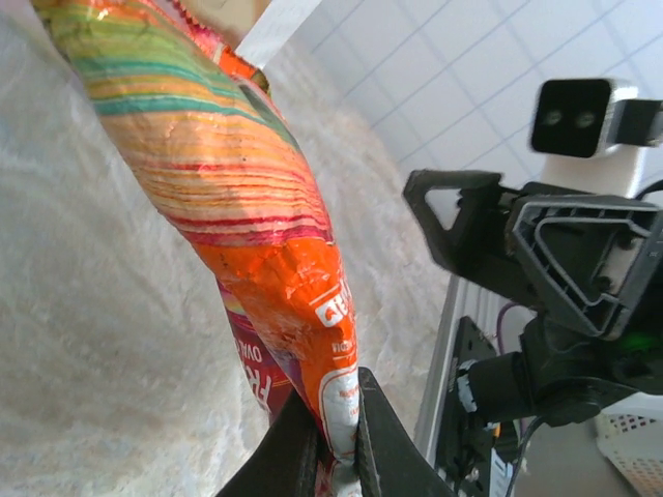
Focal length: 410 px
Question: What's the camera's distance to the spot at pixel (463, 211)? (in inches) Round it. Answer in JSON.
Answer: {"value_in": 9}

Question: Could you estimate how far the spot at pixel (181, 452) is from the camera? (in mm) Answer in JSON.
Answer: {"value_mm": 215}

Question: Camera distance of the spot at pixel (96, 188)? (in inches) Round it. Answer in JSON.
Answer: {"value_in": 10}

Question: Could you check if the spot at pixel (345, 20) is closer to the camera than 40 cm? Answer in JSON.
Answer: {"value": false}

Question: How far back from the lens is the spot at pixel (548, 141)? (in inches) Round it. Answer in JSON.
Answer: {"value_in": 9}

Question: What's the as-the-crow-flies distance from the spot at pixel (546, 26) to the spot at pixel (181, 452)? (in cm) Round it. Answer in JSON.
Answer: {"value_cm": 59}

